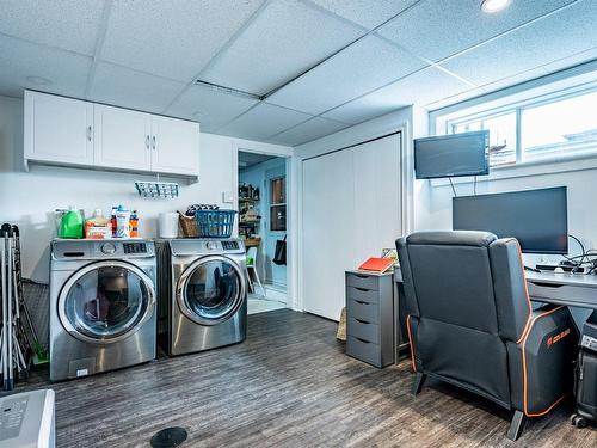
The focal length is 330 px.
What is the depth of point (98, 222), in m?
2.74
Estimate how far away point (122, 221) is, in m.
2.88
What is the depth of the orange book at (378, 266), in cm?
272.5
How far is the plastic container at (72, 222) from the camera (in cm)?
272.5
